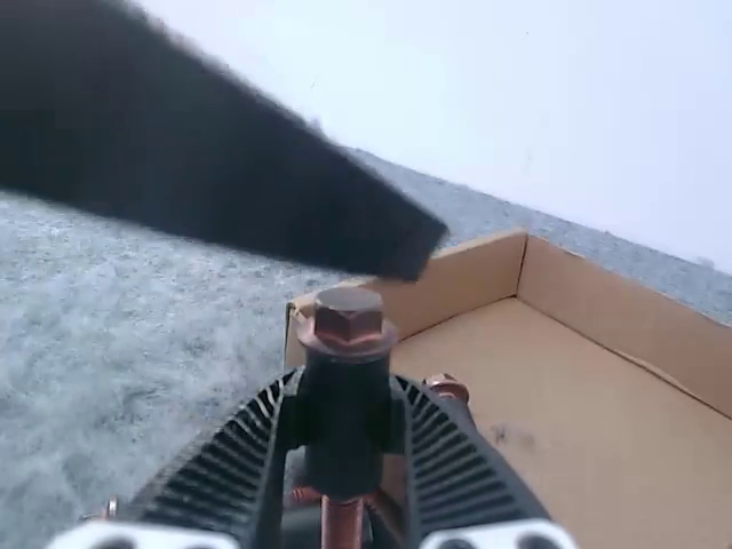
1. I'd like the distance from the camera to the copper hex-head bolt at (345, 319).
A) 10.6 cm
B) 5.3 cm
A
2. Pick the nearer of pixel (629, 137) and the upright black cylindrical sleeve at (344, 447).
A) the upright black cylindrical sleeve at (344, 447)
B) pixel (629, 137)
A
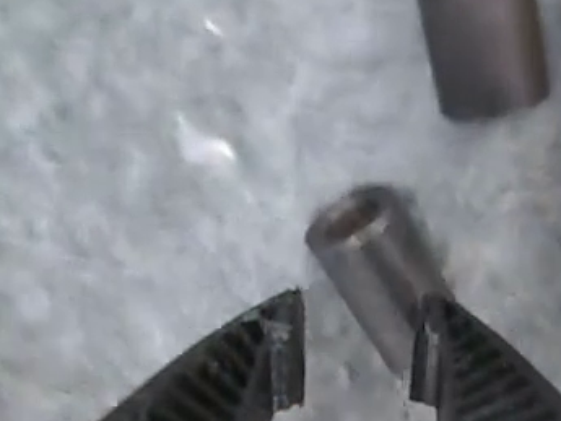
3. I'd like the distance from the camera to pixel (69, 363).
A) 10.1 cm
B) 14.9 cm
B
